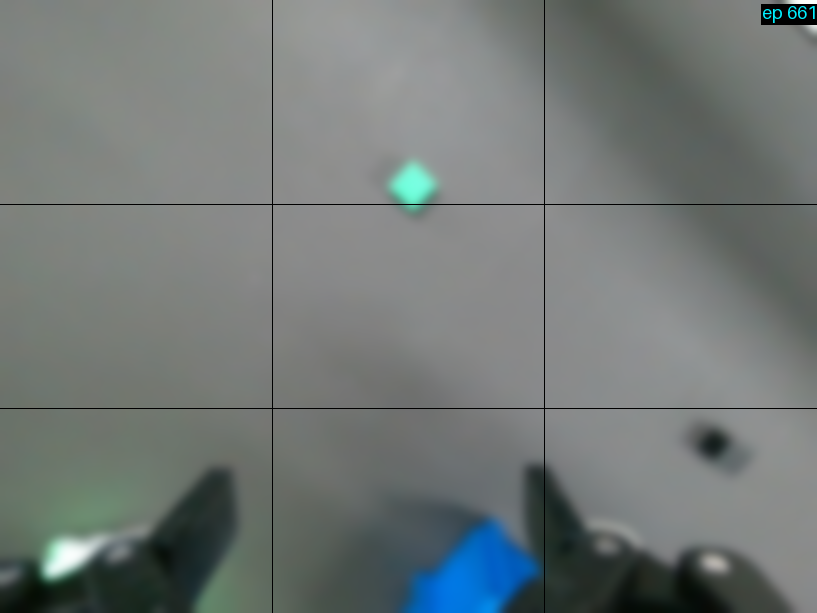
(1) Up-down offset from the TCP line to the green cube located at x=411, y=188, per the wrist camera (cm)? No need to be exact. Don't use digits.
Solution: up by sixteen centimetres
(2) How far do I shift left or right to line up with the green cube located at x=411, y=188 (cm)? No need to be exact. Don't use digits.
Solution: right by one centimetre
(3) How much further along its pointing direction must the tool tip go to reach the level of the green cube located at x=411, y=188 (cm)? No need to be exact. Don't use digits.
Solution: thirty-seven centimetres
